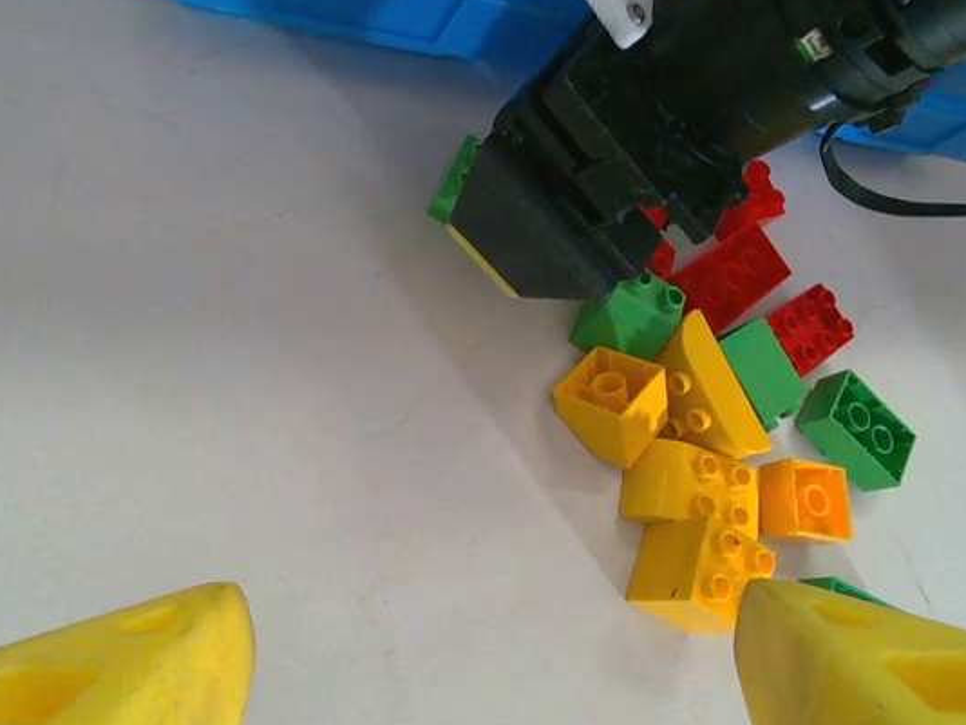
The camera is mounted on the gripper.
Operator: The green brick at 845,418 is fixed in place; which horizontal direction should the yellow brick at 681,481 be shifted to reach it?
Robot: right
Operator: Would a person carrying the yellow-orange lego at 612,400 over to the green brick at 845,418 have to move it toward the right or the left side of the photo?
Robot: right
